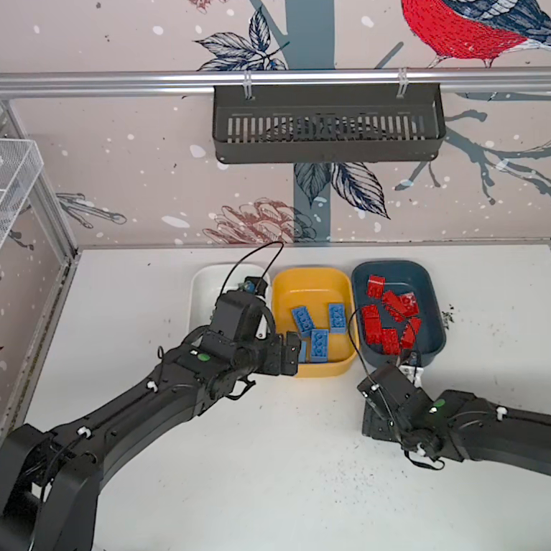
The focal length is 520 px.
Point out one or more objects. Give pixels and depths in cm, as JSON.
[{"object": "black wire shelf basket", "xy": [288, 124], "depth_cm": 108.1}]
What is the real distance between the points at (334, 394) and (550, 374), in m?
0.423
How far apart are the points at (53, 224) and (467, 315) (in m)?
0.942
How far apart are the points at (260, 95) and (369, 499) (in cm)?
72.8
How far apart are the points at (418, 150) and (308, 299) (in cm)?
37.2
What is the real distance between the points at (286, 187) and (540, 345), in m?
0.625
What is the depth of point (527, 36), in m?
0.915
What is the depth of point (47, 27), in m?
0.901
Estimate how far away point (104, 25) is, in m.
0.893
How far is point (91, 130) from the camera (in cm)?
104.7
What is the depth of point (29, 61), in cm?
93.0
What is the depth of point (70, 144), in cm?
106.6
